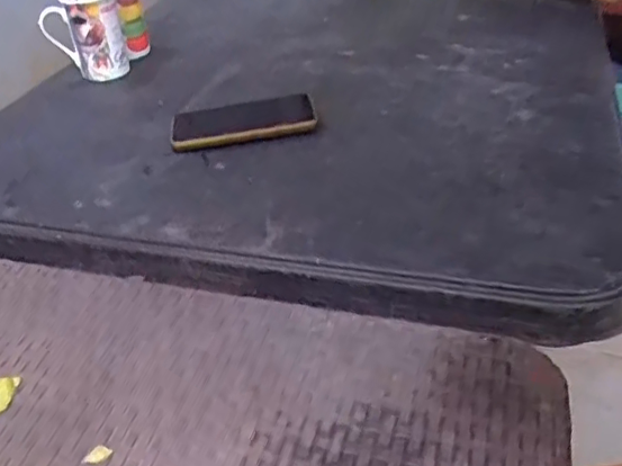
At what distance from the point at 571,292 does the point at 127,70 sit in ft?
2.138

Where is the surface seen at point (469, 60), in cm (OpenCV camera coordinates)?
(19.6, -21.4, 80.7)

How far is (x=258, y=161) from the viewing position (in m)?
0.638

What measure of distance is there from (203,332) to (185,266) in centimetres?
8.0

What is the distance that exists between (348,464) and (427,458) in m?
0.051

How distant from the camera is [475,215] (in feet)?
1.784

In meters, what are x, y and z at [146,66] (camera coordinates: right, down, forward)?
(-0.234, -0.236, 0.902)

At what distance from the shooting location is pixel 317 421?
43.3cm

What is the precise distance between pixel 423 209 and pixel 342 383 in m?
0.184

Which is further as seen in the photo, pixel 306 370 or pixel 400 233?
pixel 400 233

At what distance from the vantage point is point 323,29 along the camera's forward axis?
1.012 m

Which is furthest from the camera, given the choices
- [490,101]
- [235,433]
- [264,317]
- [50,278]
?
[490,101]

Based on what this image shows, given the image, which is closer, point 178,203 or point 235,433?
point 235,433

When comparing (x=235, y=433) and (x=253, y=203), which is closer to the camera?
(x=235, y=433)

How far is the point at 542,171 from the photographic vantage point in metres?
0.605

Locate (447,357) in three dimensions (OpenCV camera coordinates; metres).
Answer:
(0.098, 0.090, 0.465)

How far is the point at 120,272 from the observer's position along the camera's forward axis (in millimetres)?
594

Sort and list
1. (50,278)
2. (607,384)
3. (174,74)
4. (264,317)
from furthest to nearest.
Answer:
(607,384)
(174,74)
(50,278)
(264,317)

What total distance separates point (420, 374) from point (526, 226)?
0.550 feet

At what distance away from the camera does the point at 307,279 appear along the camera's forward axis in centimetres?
53.2

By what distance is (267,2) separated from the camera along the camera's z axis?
3.682 ft

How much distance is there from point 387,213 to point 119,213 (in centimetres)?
25.0

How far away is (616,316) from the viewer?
0.485 meters
